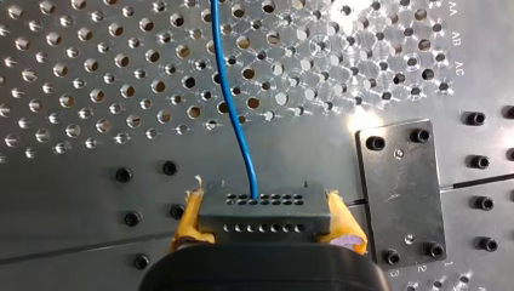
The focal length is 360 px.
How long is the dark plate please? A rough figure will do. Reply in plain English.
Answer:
It's 10 cm long.
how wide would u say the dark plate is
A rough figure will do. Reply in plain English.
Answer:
About 5 cm across.
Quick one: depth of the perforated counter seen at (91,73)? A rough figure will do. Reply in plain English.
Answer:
Its depth is about 24 cm.
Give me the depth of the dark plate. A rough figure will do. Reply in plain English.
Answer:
Estimated at 25 cm.
